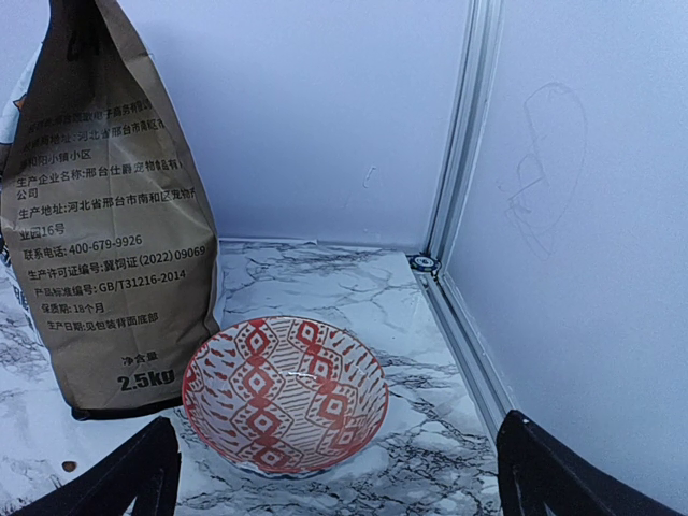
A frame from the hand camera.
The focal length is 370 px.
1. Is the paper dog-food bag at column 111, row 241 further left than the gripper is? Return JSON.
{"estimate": true}
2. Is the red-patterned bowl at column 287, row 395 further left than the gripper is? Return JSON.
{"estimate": true}
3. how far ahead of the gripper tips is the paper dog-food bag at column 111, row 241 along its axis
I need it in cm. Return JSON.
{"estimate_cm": 9.4}
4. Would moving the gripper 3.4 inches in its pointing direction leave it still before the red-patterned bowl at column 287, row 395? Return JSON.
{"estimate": true}
